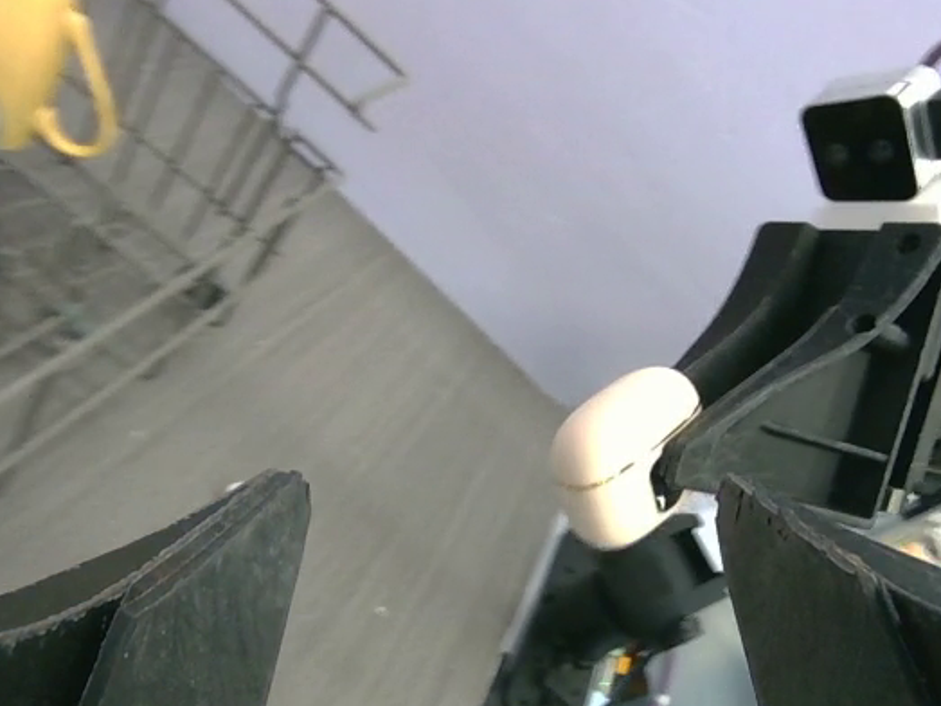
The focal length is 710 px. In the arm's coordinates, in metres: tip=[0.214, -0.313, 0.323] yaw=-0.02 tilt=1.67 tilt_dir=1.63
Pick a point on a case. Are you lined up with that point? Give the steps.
Case: at (623, 452)
Where the gripper would land, going straight down: below the picture
Error right in the picture ≈ 0.038 m
Error up in the picture ≈ 0.032 m
Picture right, in the arm's axes = (cos(yaw), sin(yaw)) = (cos(-0.02), sin(-0.02)) = (1.000, -0.020)
Picture up, in the arm's axes = (-sin(yaw), cos(yaw)) = (0.020, 1.000)
Move = error right * picture right + error up * picture up = 0.038 * (1.000, -0.020) + 0.032 * (0.020, 1.000) = (0.039, 0.031) m
New position = tip + move = (0.214, -0.313) + (0.039, 0.031) = (0.253, -0.282) m
Distance to move = sqrt(0.039^2 + 0.031^2) = 0.050 m
Lined up (within 0.02 m)? 0.050 >= 0.02, so no
